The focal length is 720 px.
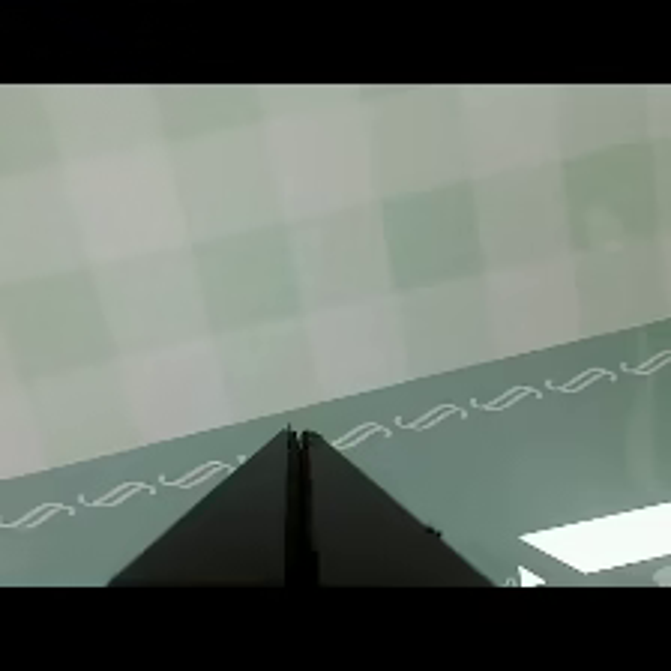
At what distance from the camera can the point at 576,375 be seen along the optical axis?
32.1 centimetres

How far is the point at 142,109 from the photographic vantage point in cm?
27.6

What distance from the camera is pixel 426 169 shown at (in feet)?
0.963

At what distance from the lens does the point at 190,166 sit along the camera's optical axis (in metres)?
0.282

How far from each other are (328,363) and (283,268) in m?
0.045

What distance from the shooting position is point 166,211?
28.5 centimetres

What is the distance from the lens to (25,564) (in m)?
0.311

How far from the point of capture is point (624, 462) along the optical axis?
334 millimetres

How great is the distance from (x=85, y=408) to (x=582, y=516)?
23.0 cm

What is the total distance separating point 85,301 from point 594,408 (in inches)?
8.93

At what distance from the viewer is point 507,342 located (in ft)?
1.031

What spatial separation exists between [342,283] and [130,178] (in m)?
0.094

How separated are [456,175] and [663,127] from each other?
3.55 inches

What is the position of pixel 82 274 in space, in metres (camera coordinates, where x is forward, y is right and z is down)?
(0.286, -0.092, -0.029)

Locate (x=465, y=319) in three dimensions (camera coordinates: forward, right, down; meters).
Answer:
(0.309, 0.066, -0.012)

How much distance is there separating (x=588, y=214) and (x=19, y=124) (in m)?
0.232

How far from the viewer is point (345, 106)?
28.4 centimetres

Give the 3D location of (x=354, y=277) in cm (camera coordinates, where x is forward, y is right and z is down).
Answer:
(30.0, 1.8, -2.9)
